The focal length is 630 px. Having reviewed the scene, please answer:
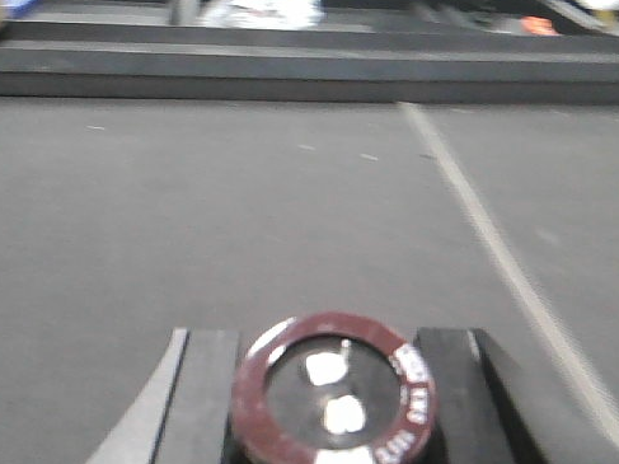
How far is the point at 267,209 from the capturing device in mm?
753

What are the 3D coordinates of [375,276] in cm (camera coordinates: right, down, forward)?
(6.9, 4.7, 65.6)

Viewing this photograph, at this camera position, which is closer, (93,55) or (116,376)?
(116,376)

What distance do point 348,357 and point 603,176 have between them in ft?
2.87

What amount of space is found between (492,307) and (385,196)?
0.738ft

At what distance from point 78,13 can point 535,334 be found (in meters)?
1.29

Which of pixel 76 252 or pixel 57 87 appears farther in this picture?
pixel 57 87

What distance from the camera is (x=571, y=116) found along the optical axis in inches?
41.37

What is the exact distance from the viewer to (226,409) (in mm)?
94

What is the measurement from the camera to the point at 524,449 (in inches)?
3.41

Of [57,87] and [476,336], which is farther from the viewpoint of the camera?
[57,87]

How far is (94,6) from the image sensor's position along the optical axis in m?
1.52

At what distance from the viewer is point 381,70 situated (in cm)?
104.8

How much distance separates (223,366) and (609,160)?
93.3 cm

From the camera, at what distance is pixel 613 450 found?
0.09 metres

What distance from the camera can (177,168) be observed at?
0.82 metres

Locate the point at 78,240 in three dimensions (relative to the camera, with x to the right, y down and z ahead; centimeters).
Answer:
(-24.5, 0.9, 67.4)

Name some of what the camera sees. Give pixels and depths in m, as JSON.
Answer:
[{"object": "capacitor", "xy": [336, 394], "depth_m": 0.096}]
